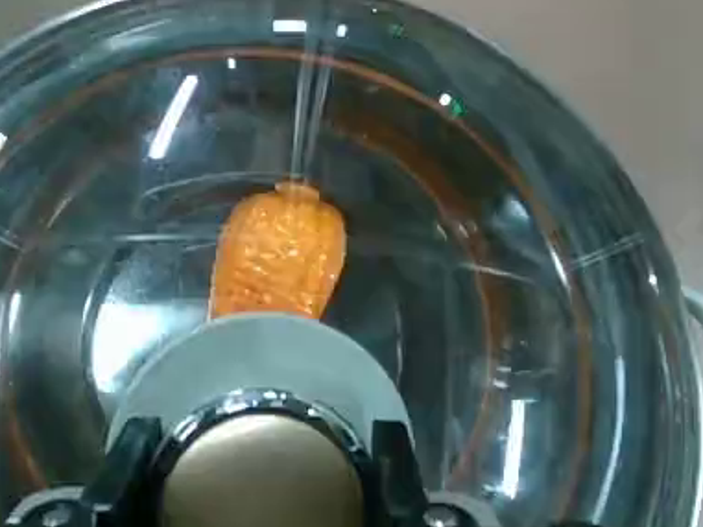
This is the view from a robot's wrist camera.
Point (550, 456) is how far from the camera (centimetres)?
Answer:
24.8 centimeters.
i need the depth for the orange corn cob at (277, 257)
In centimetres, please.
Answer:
25.1 centimeters.
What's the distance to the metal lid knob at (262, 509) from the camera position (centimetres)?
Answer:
13.5 centimeters.
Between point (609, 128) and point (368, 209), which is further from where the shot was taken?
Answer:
Point (609, 128).
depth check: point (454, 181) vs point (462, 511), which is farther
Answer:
Point (454, 181).
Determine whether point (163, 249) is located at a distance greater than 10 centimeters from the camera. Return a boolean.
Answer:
True
